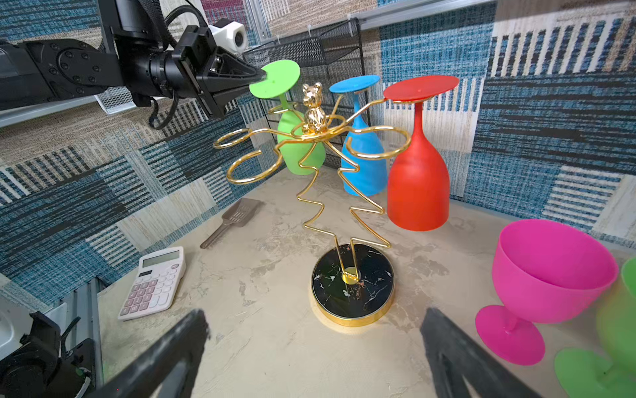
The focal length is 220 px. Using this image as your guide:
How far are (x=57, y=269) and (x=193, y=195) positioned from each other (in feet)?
1.156

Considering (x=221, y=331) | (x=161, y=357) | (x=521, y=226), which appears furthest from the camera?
(x=221, y=331)

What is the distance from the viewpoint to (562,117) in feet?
1.223

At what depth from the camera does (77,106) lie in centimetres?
51.7

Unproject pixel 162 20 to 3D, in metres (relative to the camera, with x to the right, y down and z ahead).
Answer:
(-0.216, -0.233, 0.316)

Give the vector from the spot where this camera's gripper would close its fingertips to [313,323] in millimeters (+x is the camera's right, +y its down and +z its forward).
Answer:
(0, 155, 293)

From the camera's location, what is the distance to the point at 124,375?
0.202 feet

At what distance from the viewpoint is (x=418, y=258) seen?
0.440m

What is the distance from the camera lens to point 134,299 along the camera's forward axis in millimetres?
499

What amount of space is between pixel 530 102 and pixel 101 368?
2.920 ft

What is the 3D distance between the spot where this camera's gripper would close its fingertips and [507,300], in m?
0.272

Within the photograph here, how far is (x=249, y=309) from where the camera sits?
436 mm

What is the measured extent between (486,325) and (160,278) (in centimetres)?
64.6

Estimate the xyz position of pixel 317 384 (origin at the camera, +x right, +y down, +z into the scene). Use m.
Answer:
(0.005, 0.251, 0.320)

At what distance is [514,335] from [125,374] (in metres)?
0.433

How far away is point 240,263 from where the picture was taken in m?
0.534

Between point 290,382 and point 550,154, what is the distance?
57.4 centimetres

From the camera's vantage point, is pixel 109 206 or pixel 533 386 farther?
pixel 109 206

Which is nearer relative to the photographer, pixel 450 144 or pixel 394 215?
pixel 394 215

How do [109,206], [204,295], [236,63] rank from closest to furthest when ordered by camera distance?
[236,63] < [204,295] < [109,206]

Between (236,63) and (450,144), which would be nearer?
(236,63)

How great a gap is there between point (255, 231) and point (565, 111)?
66.6 cm

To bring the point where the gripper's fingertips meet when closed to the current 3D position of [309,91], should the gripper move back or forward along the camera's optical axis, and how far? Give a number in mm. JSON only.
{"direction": "forward", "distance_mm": 149}

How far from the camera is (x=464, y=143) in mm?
497

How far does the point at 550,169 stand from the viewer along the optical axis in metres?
0.415

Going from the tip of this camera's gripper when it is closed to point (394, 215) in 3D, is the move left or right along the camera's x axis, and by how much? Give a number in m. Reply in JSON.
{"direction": "right", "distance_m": 0.119}

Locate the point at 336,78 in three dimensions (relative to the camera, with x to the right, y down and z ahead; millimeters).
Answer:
(62, -319, 646)
